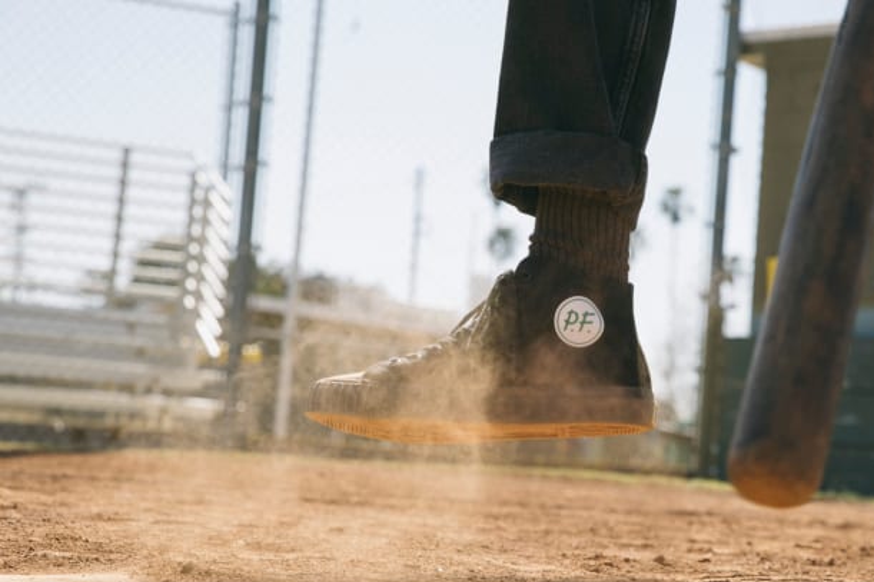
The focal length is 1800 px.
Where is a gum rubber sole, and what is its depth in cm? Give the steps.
Pixel: (485, 415)
Endpoints: (308, 415), (654, 415)
Span in the image = 654 - 308 = 346 px
Physical span ≈ 29.0 cm
Distance from the camera = focal length · physical span / span in the image = 1800 · 29.0 / 346 = 150.9 cm
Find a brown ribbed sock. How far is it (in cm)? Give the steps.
Pixel: (582, 232)
Endpoints: (538, 210), (628, 255)
Span in the image = √((628 - 538)² + (255 - 210)²) = 101 px
Physical span ≈ 8.6 cm
Distance from the camera = focal length · physical span / span in the image = 1800 · 8.6 / 101 = 153.3 cm
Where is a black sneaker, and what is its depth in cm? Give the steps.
Pixel: (509, 369)
Endpoints: (306, 415), (635, 341)
Span in the image = √((635 - 306)² + (415 - 341)²) = 337 px
Physical span ≈ 28.6 cm
Distance from the camera = focal length · physical span / span in the image = 1800 · 28.6 / 337 = 152.8 cm
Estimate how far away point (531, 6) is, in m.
1.494
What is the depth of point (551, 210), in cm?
153.4
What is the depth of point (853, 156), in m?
1.145
